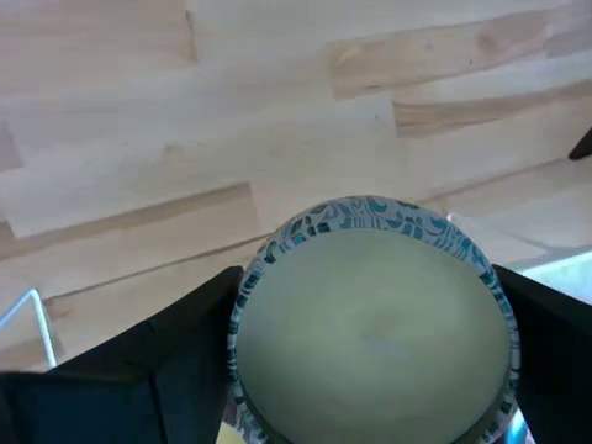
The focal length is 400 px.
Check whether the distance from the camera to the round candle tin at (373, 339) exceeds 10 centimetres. nope
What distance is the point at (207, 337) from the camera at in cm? 7.9 centimetres
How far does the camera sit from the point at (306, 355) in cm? 8.6 centimetres
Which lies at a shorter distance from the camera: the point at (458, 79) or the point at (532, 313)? the point at (532, 313)
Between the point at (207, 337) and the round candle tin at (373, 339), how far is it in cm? 3.4 centimetres
